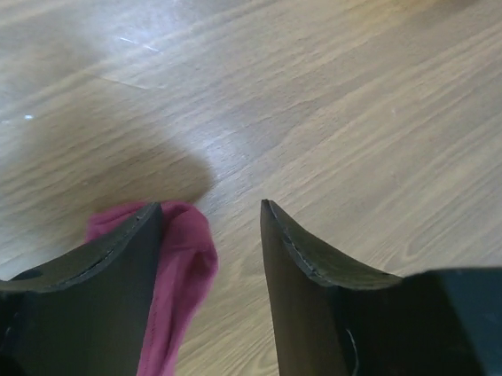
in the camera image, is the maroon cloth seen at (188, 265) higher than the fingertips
no

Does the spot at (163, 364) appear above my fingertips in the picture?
no

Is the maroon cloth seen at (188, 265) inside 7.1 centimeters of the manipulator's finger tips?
yes

